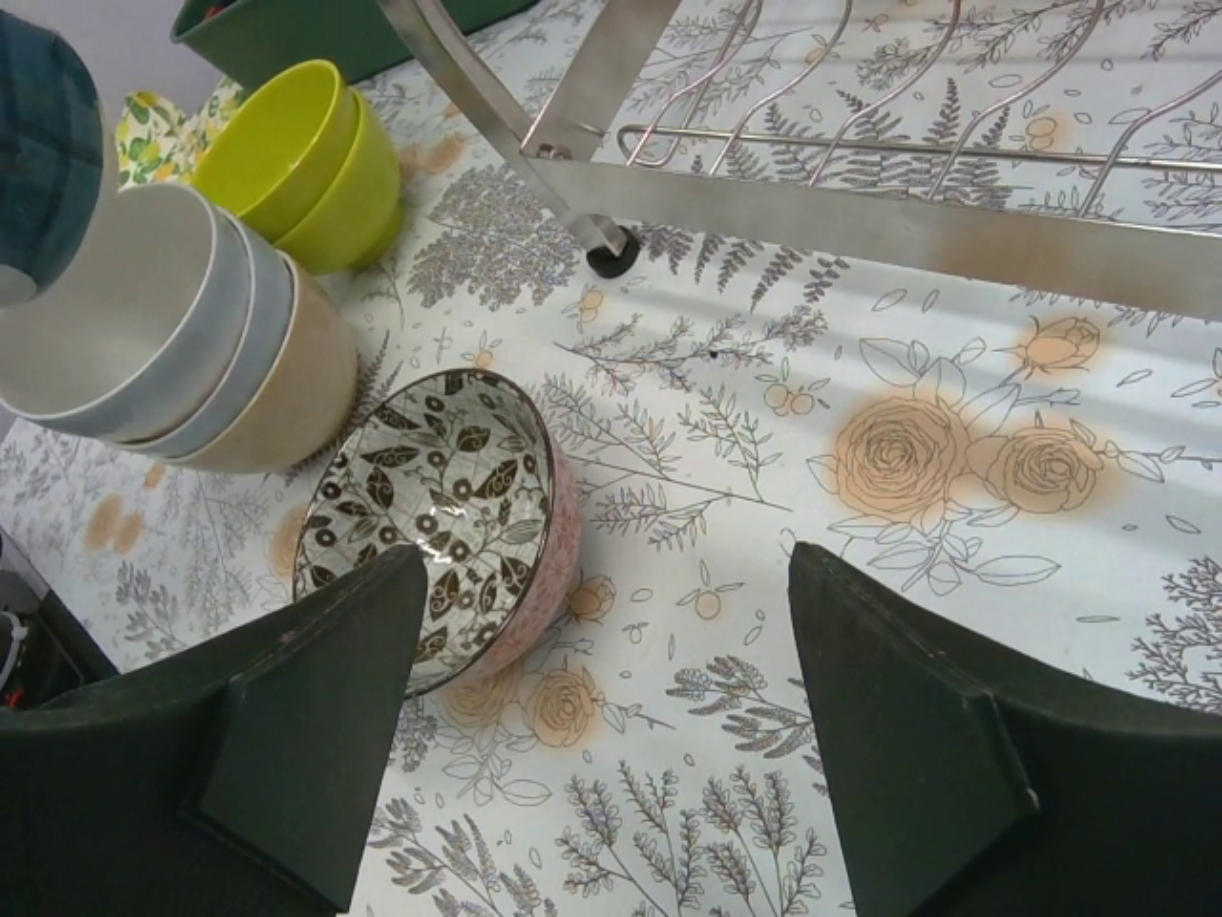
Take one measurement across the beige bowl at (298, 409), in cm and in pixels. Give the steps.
Physical size: about 9.2 cm
Edge pixels: (237, 473), (333, 308)
Apparent size = sqrt((333 - 237)^2 + (473 - 308)^2) = 191 px
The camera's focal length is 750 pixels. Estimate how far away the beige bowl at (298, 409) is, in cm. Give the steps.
Depth = focal length * physical size / apparent size = 750 * 9.2 / 191 = 36.1 cm
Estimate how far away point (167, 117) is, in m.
0.672
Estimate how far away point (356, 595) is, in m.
0.113
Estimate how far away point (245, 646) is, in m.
0.093
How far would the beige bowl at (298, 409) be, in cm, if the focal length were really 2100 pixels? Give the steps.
Depth = focal length * physical size / apparent size = 2100 * 9.2 / 191 = 101.2 cm
